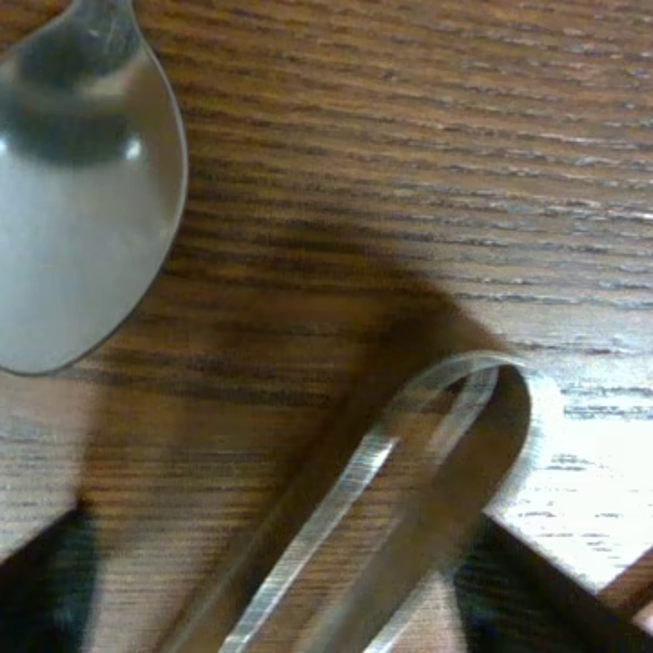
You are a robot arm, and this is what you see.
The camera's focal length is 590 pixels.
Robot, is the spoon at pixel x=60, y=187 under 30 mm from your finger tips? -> no
